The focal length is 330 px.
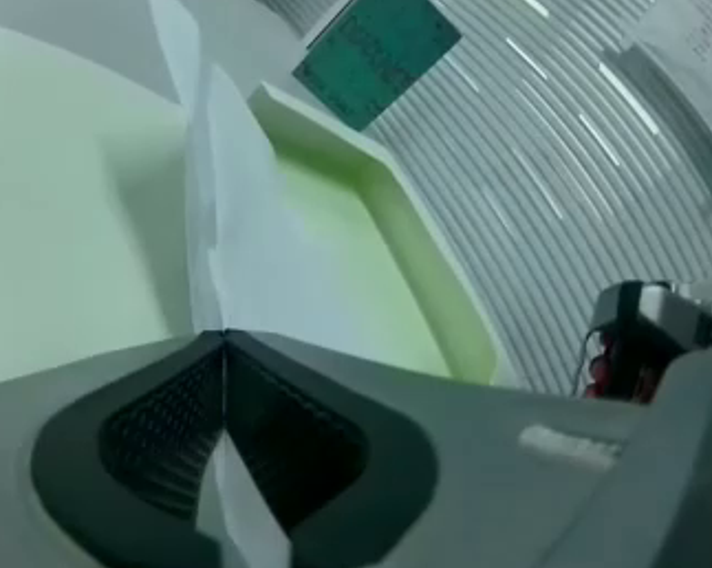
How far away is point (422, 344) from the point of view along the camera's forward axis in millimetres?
371

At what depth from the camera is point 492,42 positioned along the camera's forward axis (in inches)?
22.94

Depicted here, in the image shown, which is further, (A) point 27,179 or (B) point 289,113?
(B) point 289,113

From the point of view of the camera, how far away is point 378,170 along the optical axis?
0.380 metres

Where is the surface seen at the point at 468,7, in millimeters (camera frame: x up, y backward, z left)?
(551, -580, -292)

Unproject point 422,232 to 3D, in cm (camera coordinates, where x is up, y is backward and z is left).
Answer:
(5.3, -37.3, -7.2)

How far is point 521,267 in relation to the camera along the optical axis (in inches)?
25.94

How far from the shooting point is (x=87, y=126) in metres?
0.139

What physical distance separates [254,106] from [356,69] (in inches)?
13.80

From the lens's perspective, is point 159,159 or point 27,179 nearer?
point 27,179

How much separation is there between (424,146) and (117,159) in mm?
648

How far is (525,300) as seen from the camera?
66.6 centimetres

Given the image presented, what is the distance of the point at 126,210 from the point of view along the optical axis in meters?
0.150

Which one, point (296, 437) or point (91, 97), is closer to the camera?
point (296, 437)

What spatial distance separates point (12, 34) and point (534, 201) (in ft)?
2.526

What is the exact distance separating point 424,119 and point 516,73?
0.210m

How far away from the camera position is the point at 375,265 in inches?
14.39

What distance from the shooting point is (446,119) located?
0.661 m

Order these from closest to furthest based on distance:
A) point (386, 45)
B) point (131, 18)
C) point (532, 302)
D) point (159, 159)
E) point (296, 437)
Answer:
point (296, 437) → point (159, 159) → point (131, 18) → point (386, 45) → point (532, 302)

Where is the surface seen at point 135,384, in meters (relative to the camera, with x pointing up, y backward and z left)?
(-0.028, -0.071, 0.050)

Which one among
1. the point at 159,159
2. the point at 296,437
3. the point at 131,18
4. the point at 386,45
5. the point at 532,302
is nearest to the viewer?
the point at 296,437

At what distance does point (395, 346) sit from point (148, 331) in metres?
0.231

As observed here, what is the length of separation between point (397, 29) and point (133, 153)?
0.499m
